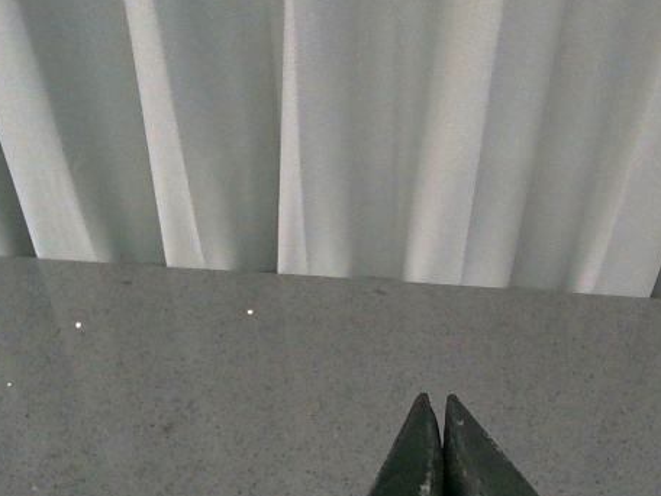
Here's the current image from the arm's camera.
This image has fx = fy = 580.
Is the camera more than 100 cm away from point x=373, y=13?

no

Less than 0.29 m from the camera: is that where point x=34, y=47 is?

no

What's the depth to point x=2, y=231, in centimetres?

72.5 cm

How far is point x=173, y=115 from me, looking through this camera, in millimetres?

581 mm

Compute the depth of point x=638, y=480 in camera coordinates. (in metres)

0.402 m

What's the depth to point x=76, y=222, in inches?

26.7 in

